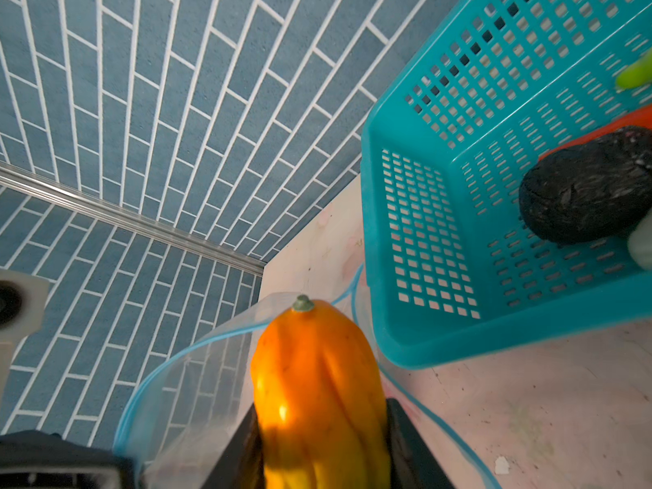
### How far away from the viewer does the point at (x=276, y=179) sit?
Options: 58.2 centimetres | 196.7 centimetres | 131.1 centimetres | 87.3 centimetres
58.2 centimetres

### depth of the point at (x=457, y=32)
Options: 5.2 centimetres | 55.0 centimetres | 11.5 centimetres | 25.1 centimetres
25.1 centimetres

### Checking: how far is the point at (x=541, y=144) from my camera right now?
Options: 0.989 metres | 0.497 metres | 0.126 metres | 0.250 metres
0.250 metres

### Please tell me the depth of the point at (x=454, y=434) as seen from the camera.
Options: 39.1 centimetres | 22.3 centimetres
22.3 centimetres

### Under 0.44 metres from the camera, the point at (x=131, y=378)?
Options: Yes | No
No

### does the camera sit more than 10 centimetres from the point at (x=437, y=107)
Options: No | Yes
Yes

